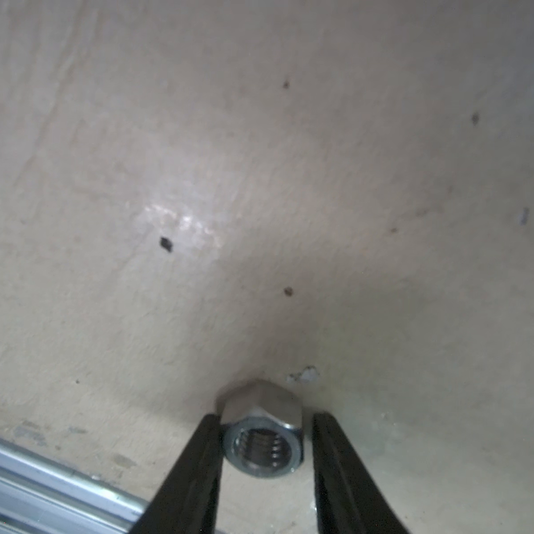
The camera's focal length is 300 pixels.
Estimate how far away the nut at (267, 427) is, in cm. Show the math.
Real size ~ 2.2 cm
Edge pixels: (224, 429), (302, 427)
Size in pixels = sqrt((302 - 224)**2 + (429 - 427)**2) = 78 px
Distance = focal length * real size / size in pixels = 300 * 2.2 / 78 = 8.5 cm
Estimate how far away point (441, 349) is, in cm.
8.5
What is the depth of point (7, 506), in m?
0.130
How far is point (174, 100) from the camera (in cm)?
7.0
